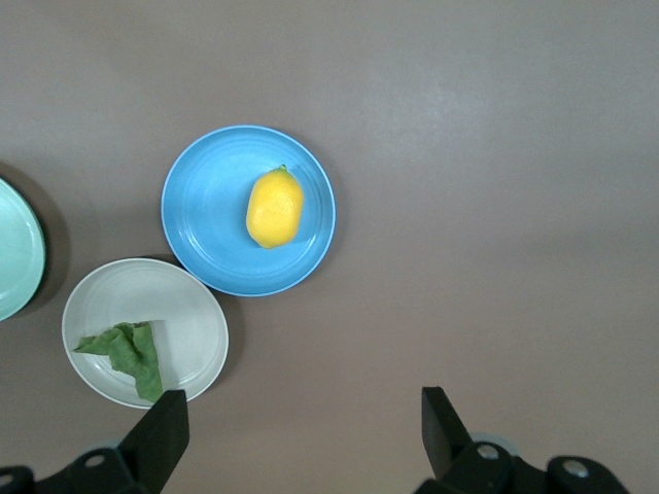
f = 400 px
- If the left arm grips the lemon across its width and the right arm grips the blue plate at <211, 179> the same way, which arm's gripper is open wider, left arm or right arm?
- right arm
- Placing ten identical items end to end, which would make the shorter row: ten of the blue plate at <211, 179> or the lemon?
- the lemon
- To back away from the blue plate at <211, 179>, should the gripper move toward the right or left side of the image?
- right
